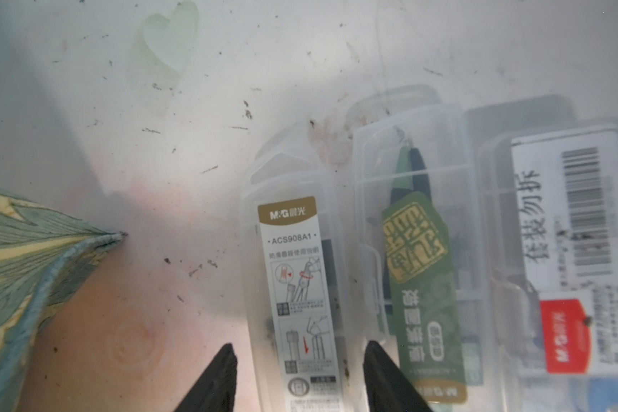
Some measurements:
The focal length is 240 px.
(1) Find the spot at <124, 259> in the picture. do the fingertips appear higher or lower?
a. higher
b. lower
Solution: b
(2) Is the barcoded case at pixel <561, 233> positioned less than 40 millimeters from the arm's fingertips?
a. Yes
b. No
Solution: b
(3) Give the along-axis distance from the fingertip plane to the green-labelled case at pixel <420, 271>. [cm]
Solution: 0.7 centimeters
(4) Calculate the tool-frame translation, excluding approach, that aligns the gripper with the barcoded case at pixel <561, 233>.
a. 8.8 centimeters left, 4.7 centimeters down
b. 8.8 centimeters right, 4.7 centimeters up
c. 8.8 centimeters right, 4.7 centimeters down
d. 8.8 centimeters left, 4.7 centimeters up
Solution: b
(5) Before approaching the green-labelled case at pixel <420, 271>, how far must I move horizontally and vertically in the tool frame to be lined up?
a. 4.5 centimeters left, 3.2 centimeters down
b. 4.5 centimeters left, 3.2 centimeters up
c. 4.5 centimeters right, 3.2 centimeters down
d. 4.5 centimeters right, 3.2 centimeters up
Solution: d
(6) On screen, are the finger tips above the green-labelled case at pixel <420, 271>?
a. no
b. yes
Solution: a
